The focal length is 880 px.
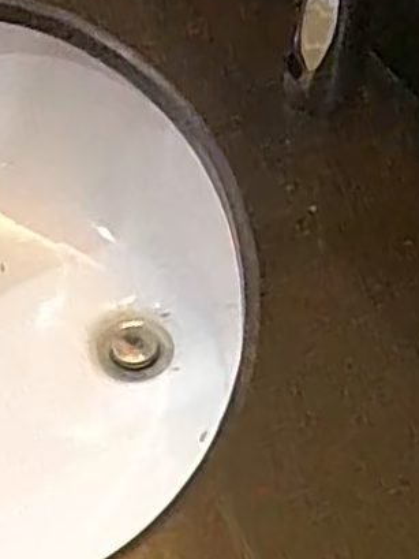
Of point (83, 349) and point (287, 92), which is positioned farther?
point (83, 349)

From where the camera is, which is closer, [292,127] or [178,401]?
[292,127]

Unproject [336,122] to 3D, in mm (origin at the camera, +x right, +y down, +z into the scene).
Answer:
(79, -97, 538)

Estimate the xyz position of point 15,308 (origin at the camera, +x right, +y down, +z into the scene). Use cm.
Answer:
(-14.9, 2.1, 68.0)

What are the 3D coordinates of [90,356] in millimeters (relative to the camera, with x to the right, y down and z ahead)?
(-88, 56, 658)

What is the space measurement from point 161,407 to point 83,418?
5.5 cm

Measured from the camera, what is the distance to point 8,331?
0.669 m

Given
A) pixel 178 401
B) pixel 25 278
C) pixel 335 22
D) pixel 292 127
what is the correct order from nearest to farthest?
pixel 335 22 → pixel 292 127 → pixel 178 401 → pixel 25 278

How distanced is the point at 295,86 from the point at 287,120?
1.01 inches

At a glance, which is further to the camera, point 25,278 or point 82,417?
point 25,278

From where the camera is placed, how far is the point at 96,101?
0.679 meters

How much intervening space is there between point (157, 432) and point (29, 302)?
0.512 feet

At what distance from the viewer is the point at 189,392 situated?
0.621m

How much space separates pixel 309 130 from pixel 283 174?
0.111 feet

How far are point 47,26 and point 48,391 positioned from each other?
10.16 inches

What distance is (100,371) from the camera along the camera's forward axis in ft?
2.136

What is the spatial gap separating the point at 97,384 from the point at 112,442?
0.055 metres

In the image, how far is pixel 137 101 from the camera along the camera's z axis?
68.3 centimetres

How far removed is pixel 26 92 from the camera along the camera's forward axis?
685 mm

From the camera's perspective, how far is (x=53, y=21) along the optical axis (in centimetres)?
59.3

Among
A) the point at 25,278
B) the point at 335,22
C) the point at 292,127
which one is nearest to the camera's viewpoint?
the point at 335,22

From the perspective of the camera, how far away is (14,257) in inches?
27.24

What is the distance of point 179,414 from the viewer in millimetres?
608
